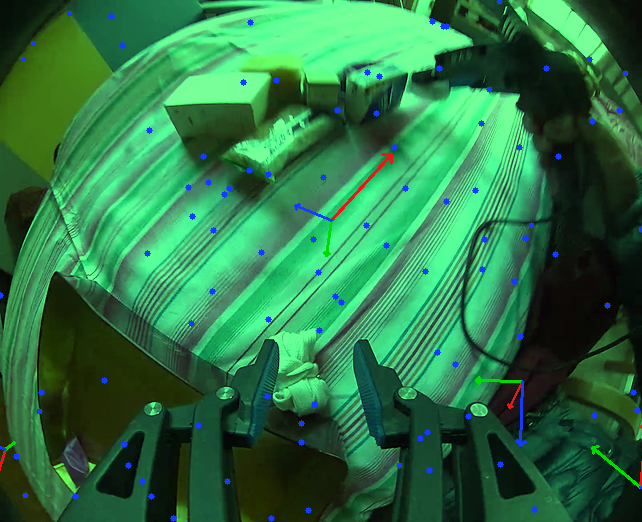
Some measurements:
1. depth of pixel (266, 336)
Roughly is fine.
approx. 17 cm
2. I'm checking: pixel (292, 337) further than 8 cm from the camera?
yes
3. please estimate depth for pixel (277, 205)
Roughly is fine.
approx. 20 cm
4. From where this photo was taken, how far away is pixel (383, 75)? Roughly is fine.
approx. 17 cm
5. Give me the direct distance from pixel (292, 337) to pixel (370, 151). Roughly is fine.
approx. 18 cm
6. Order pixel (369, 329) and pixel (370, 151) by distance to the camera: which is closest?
pixel (369, 329)
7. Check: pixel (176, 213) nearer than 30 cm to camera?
yes
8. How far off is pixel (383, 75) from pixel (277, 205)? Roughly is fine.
approx. 17 cm
